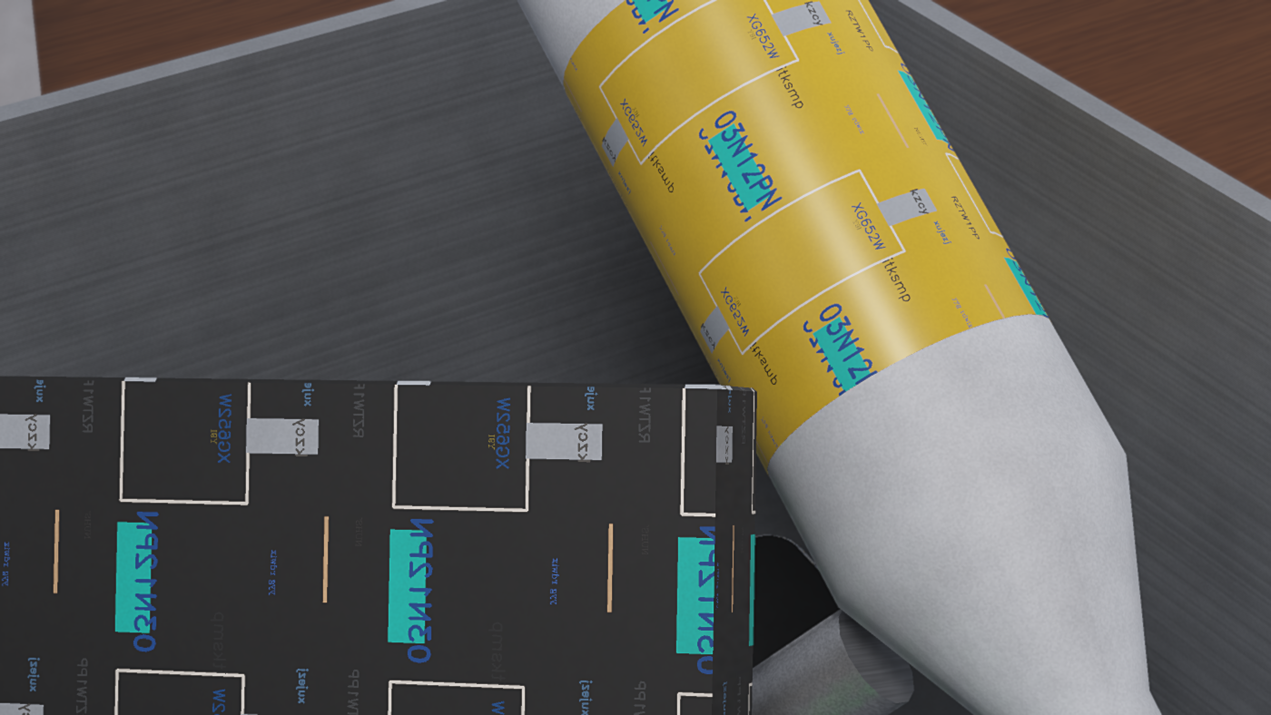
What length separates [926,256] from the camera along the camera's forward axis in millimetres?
717

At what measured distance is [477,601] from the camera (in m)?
0.666

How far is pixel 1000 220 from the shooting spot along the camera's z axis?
86.1cm

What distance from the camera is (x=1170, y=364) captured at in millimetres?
816

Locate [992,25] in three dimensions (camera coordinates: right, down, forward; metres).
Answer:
(0.304, -0.282, 2.667)

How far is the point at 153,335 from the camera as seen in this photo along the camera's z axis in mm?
863

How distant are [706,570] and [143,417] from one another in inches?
5.20

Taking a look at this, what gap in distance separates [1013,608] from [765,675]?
7.5cm

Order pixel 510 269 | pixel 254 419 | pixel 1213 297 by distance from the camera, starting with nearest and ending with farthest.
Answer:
pixel 254 419, pixel 1213 297, pixel 510 269

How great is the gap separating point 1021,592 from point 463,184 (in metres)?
0.263

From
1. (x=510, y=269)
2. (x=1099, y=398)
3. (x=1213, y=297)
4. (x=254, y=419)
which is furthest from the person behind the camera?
(x=510, y=269)

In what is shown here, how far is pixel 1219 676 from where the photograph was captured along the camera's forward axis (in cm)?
83.8

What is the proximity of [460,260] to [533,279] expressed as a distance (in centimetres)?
2.9

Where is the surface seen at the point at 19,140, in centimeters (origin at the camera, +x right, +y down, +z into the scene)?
(-15.9, -5.6, 81.1)

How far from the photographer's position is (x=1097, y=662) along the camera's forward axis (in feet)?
2.311

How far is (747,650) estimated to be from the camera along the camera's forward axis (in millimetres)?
678

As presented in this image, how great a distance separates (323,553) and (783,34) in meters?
0.166

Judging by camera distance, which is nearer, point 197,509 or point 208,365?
point 197,509

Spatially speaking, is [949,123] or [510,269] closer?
[949,123]

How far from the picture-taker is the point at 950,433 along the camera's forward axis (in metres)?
0.702

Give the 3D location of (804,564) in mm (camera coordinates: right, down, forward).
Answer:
(49, 60, 915)

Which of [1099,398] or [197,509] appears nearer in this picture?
[197,509]

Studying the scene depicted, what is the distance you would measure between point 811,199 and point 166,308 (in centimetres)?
22.1
